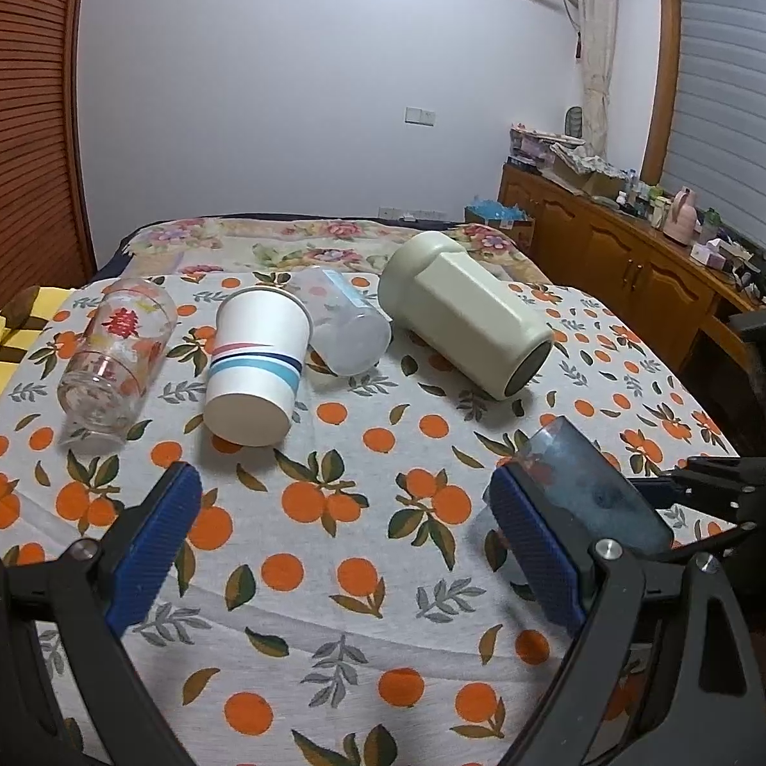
Distance from camera: which is greater, the wooden sideboard at (x=587, y=246) or the orange-print cloth at (x=345, y=605)? Answer: The wooden sideboard.
I'd like to know the width of the white paper cup at (x=263, y=327). In centimetres, please. Roughly is fine. Answer: 5 cm.
Estimate the physical length of the white paper cup at (x=263, y=327) from the picture. In centimetres, please. Roughly is fine. Answer: 10 cm.
From where this photo was taken, how far away is the white paper cup at (x=263, y=327) in centimetres? Roughly is fine. Answer: 23 cm.
